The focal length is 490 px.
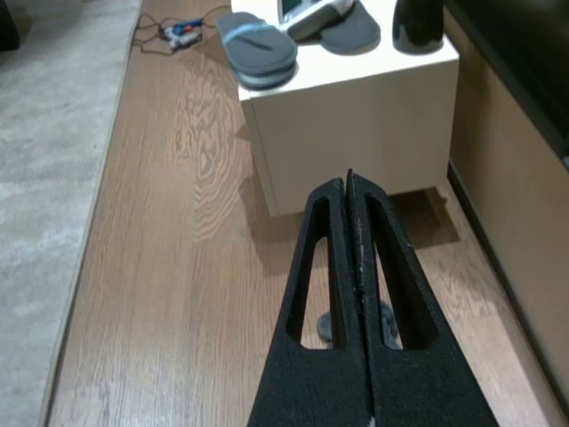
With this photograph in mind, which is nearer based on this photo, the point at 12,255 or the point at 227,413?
the point at 227,413

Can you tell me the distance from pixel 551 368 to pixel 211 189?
85.5cm

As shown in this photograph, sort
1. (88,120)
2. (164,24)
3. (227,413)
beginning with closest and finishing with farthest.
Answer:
(227,413) < (88,120) < (164,24)

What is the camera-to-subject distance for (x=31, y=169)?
1.427 meters

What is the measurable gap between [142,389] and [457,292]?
634 mm

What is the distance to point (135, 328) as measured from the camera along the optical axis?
40.09 inches

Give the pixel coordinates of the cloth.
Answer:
(327, 325)

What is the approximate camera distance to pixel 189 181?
1.306 m

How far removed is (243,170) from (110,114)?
1.819 ft

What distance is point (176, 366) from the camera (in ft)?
3.108

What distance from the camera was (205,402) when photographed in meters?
0.889

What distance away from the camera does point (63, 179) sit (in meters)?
1.379

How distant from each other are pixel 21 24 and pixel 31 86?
585 mm

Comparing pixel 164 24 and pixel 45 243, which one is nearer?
pixel 45 243

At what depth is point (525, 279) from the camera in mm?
849

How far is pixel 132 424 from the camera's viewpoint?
0.883 meters

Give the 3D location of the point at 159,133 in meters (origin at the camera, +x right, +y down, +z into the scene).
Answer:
(-0.378, -0.243, 1.470)

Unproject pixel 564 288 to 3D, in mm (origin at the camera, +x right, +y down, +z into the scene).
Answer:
(423, 113, 724)
